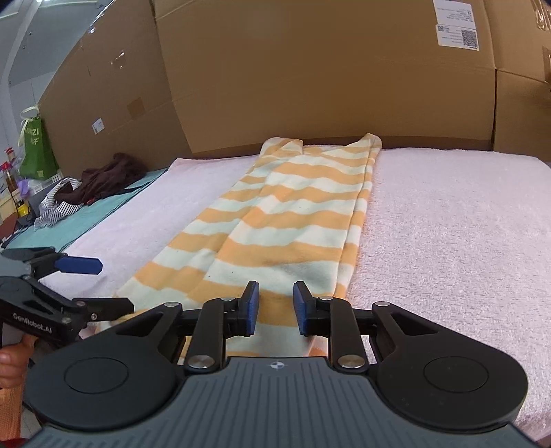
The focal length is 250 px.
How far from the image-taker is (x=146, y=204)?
42.6 centimetres

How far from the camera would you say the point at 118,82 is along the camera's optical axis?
546 mm

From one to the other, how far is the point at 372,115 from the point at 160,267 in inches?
15.77

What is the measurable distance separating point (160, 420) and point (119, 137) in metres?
0.839

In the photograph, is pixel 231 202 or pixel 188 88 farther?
pixel 188 88

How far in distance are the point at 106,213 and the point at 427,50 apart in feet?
2.240

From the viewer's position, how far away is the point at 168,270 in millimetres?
220

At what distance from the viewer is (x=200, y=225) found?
282mm

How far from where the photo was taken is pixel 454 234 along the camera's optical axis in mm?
186

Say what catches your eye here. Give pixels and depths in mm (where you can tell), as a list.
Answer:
- pink towel (448, 224): 200 mm
- green bag (34, 148)
- teal cloth (90, 217): 477 mm
- dark brown garment (110, 176): 605 mm

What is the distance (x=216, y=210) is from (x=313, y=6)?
370 mm

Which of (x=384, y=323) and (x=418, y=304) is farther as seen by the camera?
(x=418, y=304)

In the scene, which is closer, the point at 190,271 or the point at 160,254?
the point at 190,271

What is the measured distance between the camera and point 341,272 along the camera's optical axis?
174 mm

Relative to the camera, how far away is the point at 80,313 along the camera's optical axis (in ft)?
0.450

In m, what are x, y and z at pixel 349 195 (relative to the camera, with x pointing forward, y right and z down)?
(0.262, 0.075, -0.029)

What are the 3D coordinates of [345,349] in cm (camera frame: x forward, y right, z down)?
(6.1, 1.8, 3.4)

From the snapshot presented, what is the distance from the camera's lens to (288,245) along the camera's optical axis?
204mm
